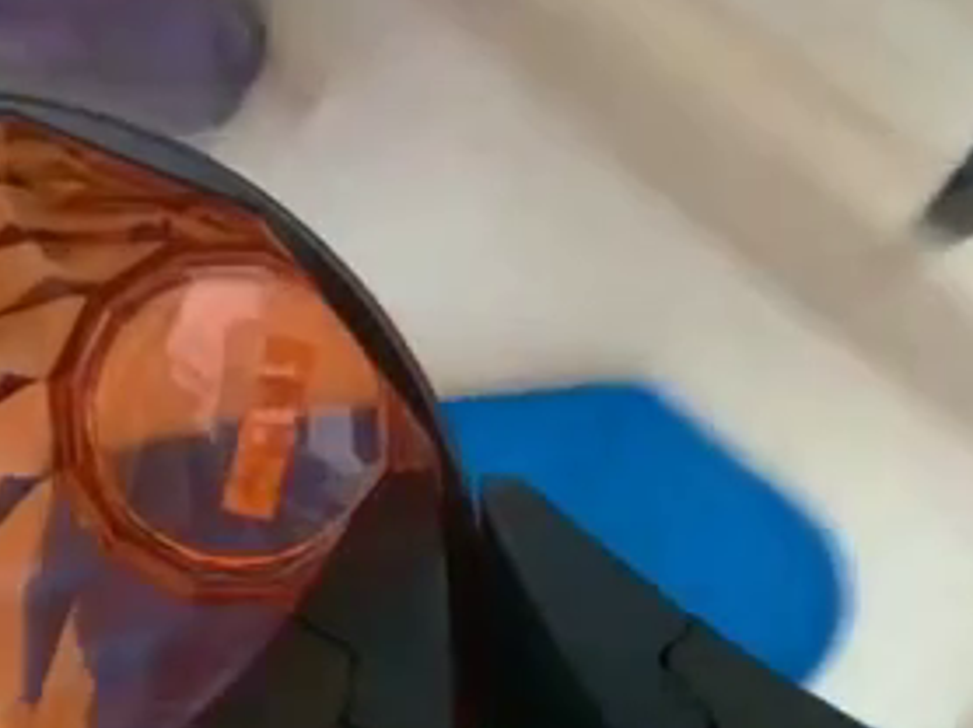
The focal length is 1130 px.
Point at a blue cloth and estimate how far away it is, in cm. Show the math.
Location: (708, 530)
Opposite edges: (501, 395), (843, 614)
Span in pixels = √((843 - 501)² + (614 - 395)²) = 406 px
Physical span ≈ 10.6 cm
Distance = focal length × physical span / span in pixels = 1130 × 10.6 / 406 = 29.5 cm
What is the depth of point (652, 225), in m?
0.310
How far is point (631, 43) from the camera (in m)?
0.313
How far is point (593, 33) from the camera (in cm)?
31.5
